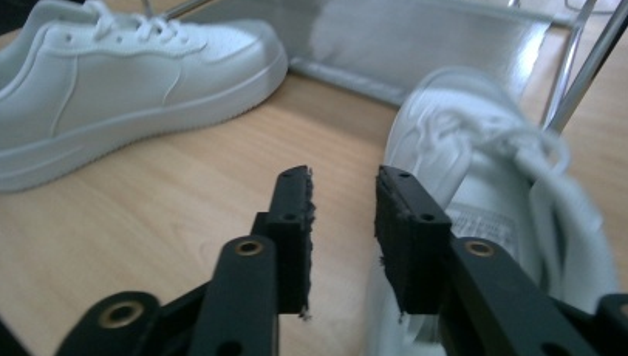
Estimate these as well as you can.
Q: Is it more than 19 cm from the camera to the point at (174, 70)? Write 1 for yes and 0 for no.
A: 1
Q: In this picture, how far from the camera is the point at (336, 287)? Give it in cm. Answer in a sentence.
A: The depth of the point at (336, 287) is 20.7 cm.
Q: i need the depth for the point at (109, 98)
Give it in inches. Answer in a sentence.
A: The camera sees the point at (109, 98) at a depth of 10.0 in.
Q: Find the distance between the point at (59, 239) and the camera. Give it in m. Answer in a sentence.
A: Relative to the camera, the point at (59, 239) sits at a depth of 0.235 m.
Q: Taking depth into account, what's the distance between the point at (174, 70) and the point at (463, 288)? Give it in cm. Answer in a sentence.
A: Measured in 3D, the distance from the point at (174, 70) to the point at (463, 288) is 27.0 cm.
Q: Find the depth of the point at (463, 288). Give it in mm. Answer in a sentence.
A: Relative to the camera, the point at (463, 288) sits at a depth of 62 mm.
